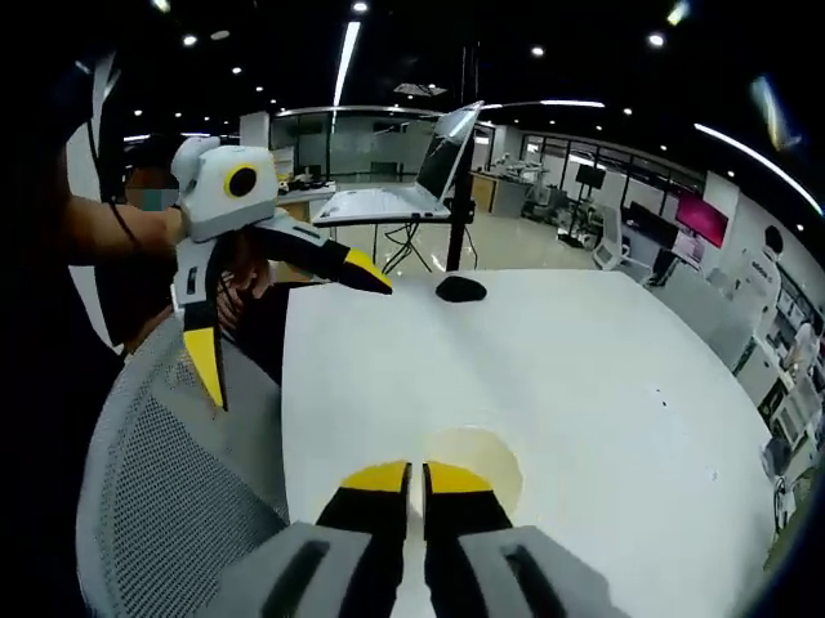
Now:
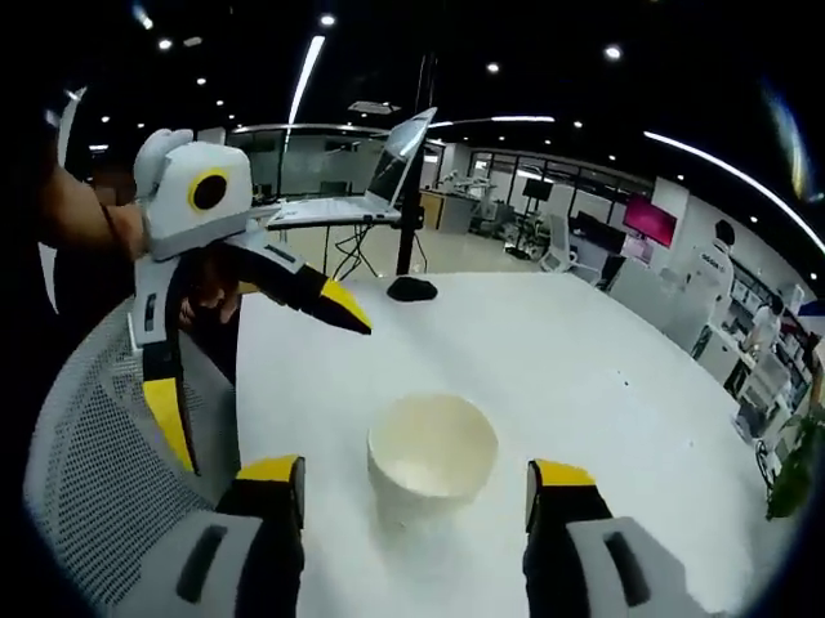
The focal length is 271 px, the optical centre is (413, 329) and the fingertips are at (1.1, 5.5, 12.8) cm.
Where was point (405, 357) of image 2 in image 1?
[448, 362]
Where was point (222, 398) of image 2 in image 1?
[269, 401]
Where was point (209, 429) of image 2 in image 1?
[256, 430]
